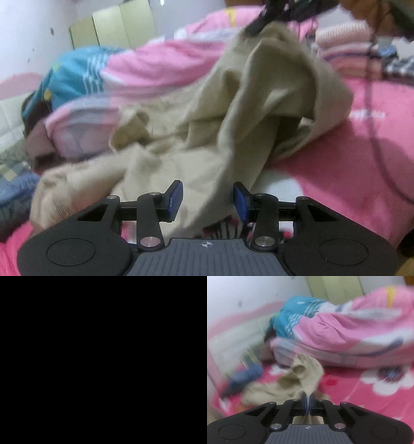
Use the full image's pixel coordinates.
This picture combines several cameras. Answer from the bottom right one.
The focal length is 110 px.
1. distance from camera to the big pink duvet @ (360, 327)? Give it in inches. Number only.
16.9
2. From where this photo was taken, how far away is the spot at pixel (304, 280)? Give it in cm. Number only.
190.7
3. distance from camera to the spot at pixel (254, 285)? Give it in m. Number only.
1.104
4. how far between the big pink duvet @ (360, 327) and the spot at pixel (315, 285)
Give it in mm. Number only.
2087
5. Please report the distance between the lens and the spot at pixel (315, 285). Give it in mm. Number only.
1940
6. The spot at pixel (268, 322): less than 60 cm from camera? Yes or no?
No
